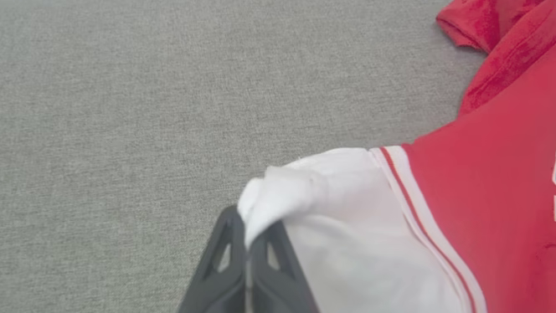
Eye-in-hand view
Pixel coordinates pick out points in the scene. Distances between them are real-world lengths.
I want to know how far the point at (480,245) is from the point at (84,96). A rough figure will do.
Straight line: 24 centimetres.
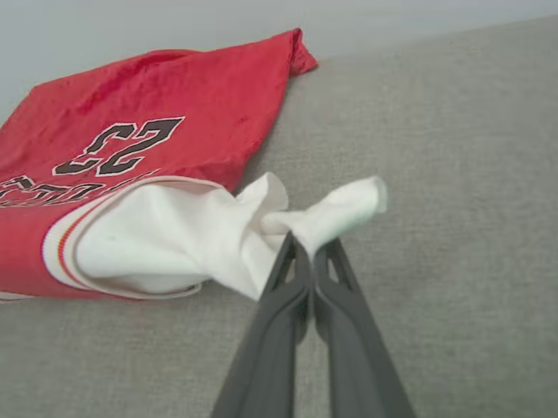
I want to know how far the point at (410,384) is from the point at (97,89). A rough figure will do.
Straight line: 39 centimetres.
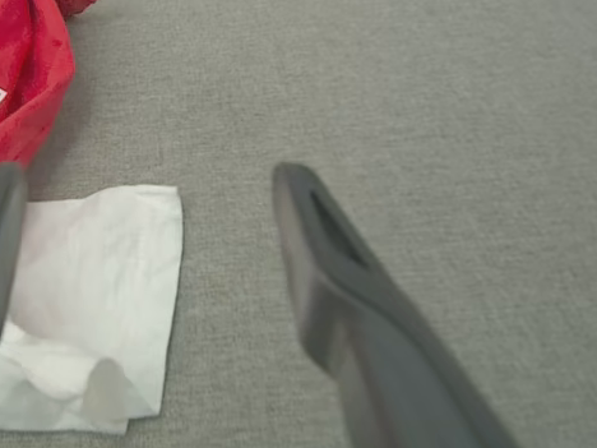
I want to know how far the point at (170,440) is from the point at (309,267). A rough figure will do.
Straight line: 14 centimetres.
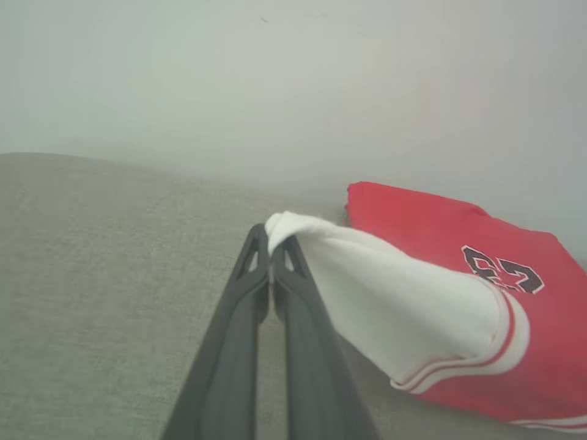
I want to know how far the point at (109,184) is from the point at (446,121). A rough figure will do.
Straight line: 49 centimetres.
